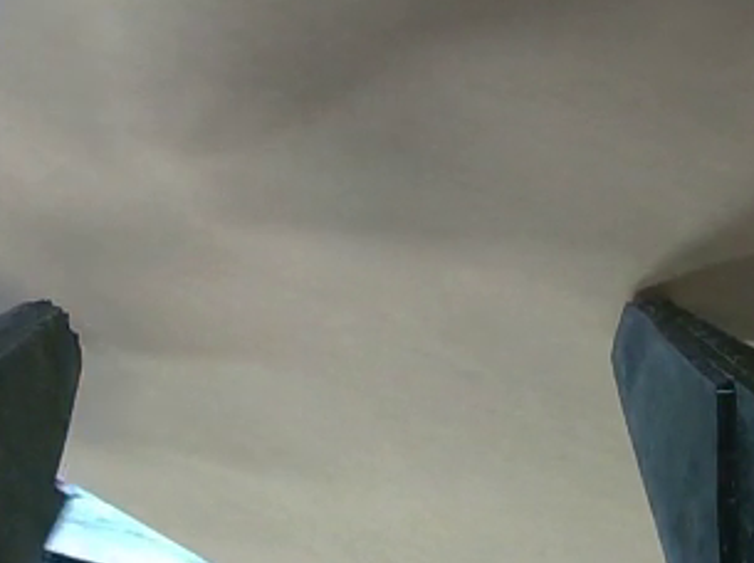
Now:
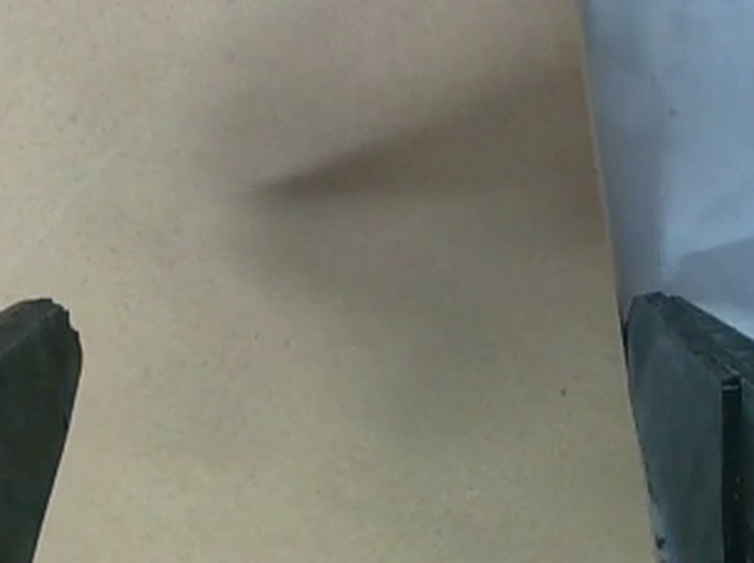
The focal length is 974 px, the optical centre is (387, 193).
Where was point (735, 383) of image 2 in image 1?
on the gripper
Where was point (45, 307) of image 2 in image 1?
on the gripper
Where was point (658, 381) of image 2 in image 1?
on the gripper
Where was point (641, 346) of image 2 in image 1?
on the gripper
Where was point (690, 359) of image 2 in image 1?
on the gripper
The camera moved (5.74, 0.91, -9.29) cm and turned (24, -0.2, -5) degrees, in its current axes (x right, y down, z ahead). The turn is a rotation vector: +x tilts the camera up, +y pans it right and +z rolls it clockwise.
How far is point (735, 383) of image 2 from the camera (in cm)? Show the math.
Match in image 1: it moves with the camera, so can't triangulate
Depth ≈ 10.5 cm
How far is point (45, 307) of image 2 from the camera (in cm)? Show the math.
Match in image 1: it moves with the camera, so can't triangulate
Depth ≈ 14.0 cm
